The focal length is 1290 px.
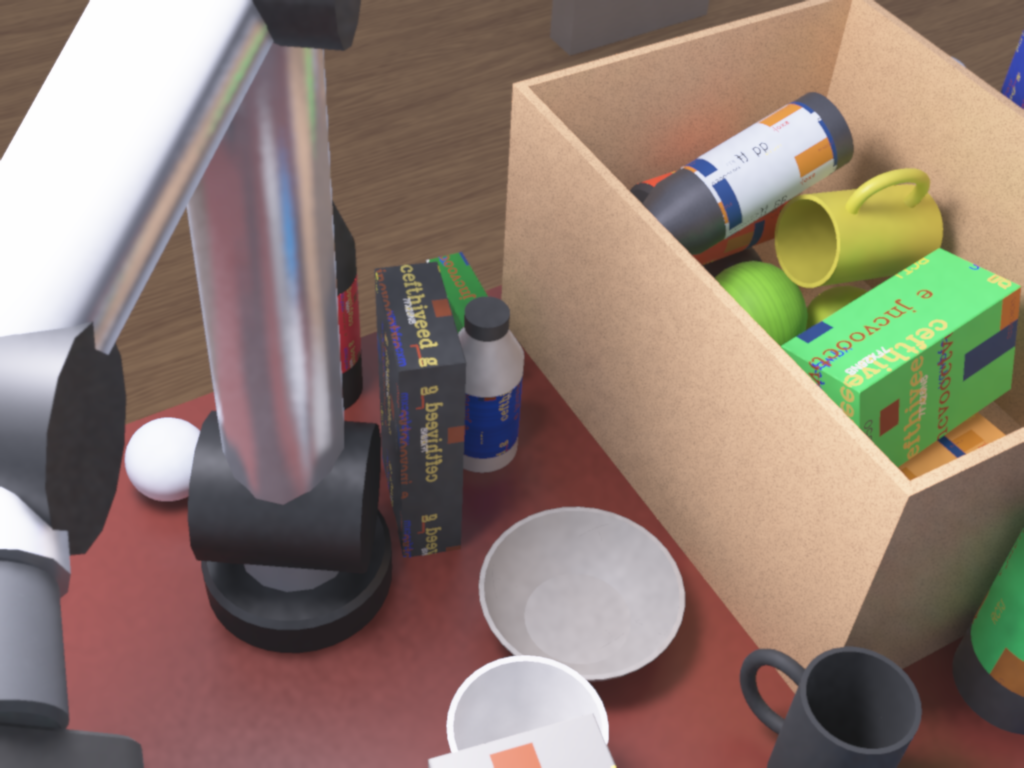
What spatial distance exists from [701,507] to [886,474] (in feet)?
0.662

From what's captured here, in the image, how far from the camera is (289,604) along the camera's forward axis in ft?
2.622

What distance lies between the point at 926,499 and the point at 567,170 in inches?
12.84

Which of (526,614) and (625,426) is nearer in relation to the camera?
(526,614)

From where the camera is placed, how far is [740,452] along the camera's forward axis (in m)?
0.772

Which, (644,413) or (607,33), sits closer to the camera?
(644,413)

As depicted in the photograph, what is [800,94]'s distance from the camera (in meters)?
1.025

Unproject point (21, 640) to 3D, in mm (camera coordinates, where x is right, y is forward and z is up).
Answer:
(-168, 443, -88)

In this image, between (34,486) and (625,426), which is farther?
(625,426)

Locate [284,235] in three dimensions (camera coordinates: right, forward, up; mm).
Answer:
(-109, 619, 71)

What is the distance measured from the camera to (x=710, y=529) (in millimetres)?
839

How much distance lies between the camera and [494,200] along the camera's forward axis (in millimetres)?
2230

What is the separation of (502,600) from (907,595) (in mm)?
251

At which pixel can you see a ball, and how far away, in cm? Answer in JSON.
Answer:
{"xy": [162, 458], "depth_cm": 85.4}

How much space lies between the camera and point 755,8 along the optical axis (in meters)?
2.710

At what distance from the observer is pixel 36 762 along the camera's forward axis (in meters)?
0.437

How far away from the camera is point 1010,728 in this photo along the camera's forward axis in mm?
798

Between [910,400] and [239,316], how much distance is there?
0.454 m
